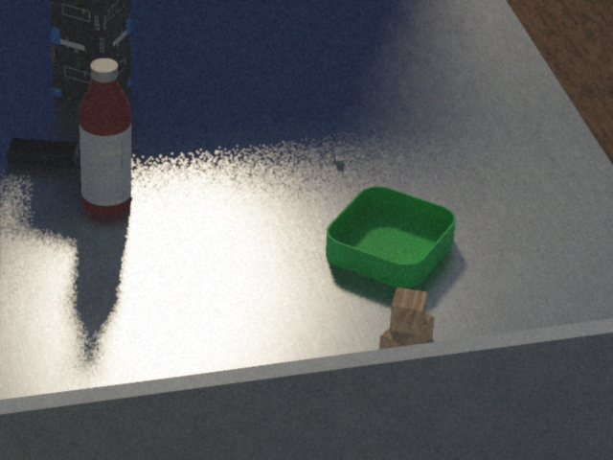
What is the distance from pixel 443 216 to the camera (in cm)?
242.5

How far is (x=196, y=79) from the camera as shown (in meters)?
2.68

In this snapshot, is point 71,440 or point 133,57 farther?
point 133,57

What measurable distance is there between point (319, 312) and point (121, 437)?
42.3 cm

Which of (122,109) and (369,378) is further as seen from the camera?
(122,109)

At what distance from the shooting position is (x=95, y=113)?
2357mm

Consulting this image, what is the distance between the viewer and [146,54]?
272.5 centimetres

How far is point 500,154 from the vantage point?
256.9 cm

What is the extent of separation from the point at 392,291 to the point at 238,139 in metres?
0.34

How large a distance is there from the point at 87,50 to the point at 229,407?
758 millimetres

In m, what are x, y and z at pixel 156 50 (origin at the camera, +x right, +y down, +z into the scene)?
(-0.194, -0.233, 2.734)

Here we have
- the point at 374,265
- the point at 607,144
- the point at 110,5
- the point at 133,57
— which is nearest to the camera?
the point at 374,265

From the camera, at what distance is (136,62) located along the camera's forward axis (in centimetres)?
270.7

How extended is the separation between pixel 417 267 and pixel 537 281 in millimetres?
141

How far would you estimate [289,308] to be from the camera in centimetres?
231.0

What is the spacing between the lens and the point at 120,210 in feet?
7.99

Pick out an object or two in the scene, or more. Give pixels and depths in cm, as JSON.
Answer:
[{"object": "bottle", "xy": [105, 143], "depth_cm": 237.4}]

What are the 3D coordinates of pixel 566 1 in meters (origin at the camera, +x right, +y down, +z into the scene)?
(0.508, -0.446, 4.119)
